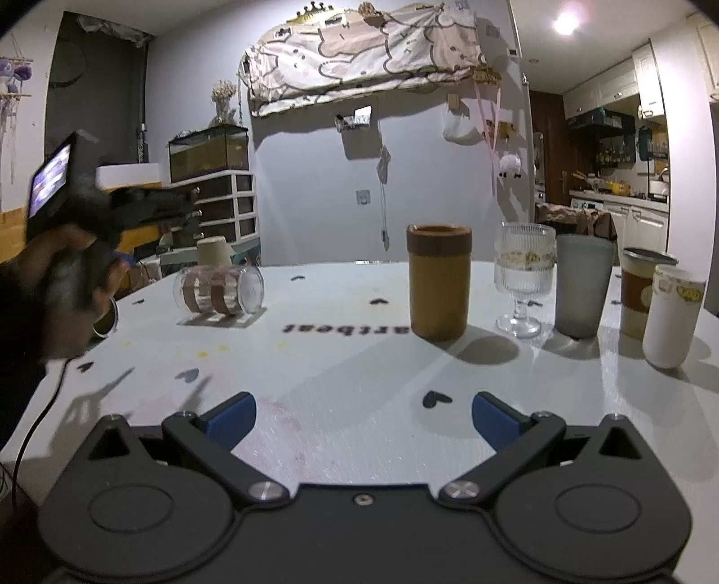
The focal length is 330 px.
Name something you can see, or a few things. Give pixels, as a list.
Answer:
- glass cup (219, 294)

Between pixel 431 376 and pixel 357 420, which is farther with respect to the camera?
pixel 431 376

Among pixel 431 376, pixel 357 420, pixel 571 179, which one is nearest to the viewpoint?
pixel 357 420

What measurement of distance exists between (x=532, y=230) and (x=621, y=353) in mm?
169

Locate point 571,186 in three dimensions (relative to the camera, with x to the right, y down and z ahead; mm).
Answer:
(1990, -1227, 2641)

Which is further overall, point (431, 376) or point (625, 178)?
point (625, 178)

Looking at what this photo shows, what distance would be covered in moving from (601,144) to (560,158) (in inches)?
19.52

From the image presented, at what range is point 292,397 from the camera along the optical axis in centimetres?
27.2

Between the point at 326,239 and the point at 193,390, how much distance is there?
3.546 ft

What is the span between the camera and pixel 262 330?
0.415 meters

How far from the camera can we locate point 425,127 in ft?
3.535

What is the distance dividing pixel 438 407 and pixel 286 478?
12.7 cm

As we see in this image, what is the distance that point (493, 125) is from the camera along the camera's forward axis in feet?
3.313

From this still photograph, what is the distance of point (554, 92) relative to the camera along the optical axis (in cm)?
234.9

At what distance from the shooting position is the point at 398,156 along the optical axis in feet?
3.736

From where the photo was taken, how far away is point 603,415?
8.08 inches

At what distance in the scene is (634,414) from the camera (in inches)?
7.71

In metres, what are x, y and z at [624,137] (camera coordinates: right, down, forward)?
(2.228, -1.514, 1.945)
